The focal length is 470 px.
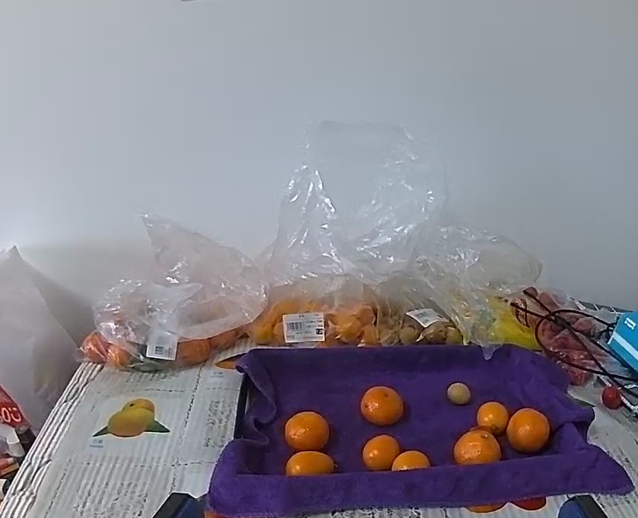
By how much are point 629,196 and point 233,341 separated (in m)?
0.66

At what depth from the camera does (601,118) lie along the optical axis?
24.09 inches

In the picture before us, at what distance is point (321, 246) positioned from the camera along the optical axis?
45.1 cm

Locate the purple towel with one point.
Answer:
(413, 489)

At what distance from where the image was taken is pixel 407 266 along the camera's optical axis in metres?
0.43

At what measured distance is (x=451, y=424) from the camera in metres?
0.44

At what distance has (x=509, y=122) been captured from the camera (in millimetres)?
622

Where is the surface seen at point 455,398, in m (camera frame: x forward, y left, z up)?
(0.468, -0.146, -0.147)

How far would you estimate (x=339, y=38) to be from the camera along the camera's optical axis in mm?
588

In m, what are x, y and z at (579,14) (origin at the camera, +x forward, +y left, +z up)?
(0.560, -0.364, 0.400)

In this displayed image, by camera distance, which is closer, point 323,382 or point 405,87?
point 323,382

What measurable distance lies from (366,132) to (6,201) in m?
0.57

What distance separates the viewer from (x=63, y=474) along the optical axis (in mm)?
377

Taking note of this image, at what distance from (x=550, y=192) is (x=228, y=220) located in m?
0.48

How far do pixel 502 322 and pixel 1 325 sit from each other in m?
0.69

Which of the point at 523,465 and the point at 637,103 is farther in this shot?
the point at 637,103

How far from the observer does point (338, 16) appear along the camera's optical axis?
1.893 ft
